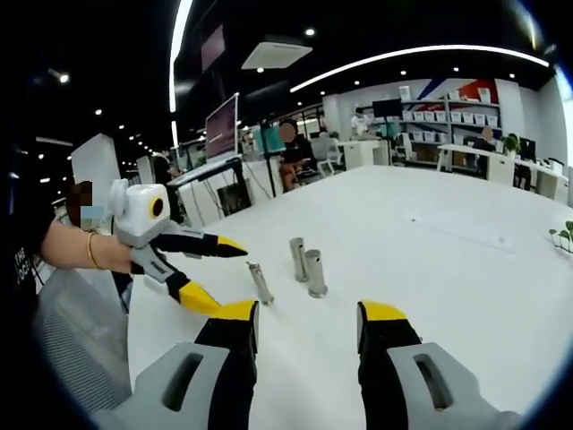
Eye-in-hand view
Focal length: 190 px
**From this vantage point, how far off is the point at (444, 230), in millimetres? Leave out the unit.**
305

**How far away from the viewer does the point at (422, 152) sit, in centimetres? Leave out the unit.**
409.6

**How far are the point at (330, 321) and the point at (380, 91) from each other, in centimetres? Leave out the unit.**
609.1

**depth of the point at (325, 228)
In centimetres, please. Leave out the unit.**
41.0

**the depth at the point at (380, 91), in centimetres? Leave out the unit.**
427.3

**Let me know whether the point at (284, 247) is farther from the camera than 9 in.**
yes

